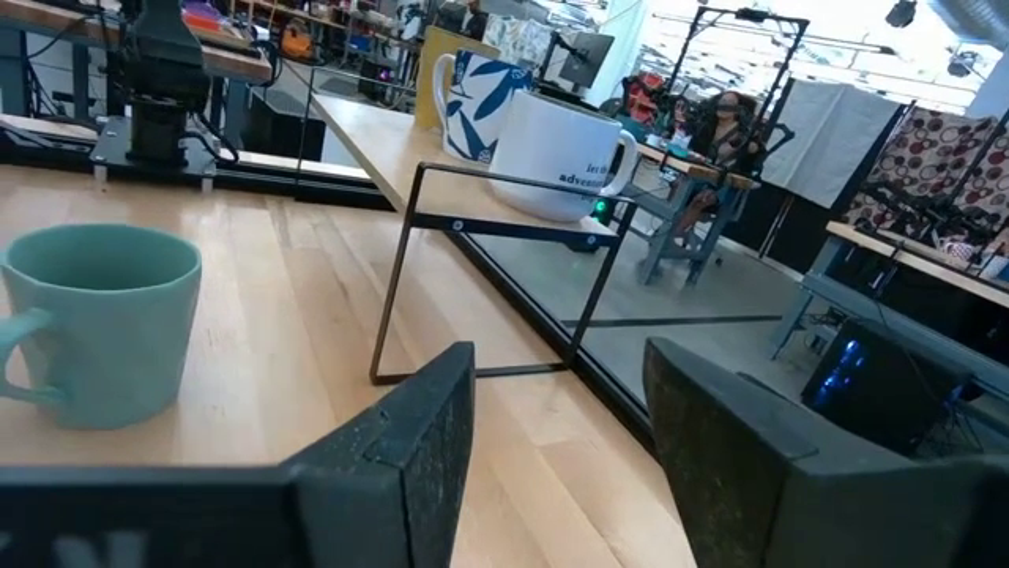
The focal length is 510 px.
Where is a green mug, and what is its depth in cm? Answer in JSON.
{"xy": [100, 278], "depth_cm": 29.9}
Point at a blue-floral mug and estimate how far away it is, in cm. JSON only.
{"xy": [489, 79], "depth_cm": 50.2}
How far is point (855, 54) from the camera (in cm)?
438.5
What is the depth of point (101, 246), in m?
0.296
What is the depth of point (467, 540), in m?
0.289
